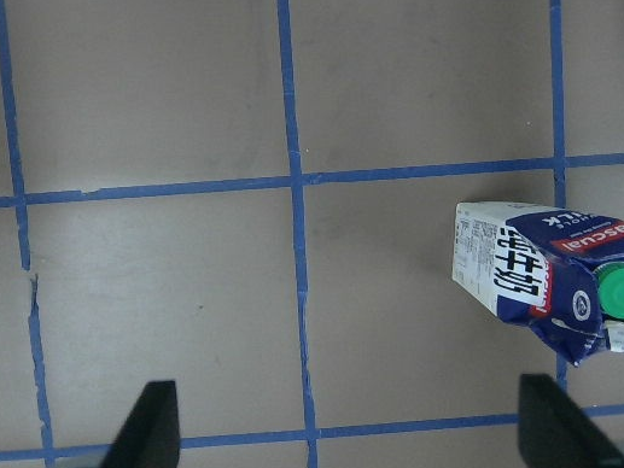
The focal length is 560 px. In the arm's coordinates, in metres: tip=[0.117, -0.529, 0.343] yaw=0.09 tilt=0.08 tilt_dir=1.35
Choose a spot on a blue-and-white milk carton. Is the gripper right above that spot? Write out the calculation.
Blue-and-white milk carton: at (560, 276)
Going straight down, the gripper lands at: (308, 237)
Error right in the picture ≈ 0.155 m
Error up in the picture ≈ -0.009 m
Picture right, in the arm's axes = (cos(yaw), sin(yaw)) = (cos(0.09), sin(0.09)) = (0.996, 0.090)
Picture up, in the arm's axes = (-sin(yaw), cos(yaw)) = (-0.090, 0.996)
Move = error right × picture right + error up × picture up = 0.155 × (0.996, 0.090) + (-0.009) × (-0.090, 0.996) = (0.155, 0.005) m
New position = tip + move = (0.117, -0.529) + (0.155, 0.005) = (0.272, -0.524) m
Length of the move = √(0.155² + 0.005²) = 0.155 m
Lined up (within 0.02 m)? 0.155 ≥ 0.02, so no
